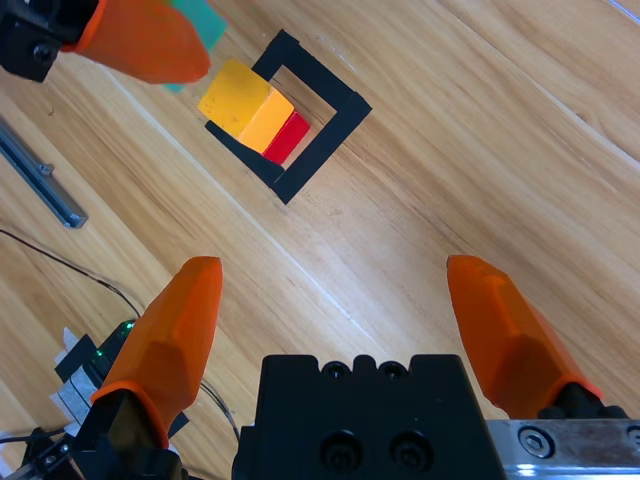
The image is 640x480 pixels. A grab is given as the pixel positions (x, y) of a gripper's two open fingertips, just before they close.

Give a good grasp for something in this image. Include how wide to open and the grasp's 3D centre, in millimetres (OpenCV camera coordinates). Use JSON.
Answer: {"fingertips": [[206, 85], [305, 141]], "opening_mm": 87, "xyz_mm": [-46, -95, 274]}

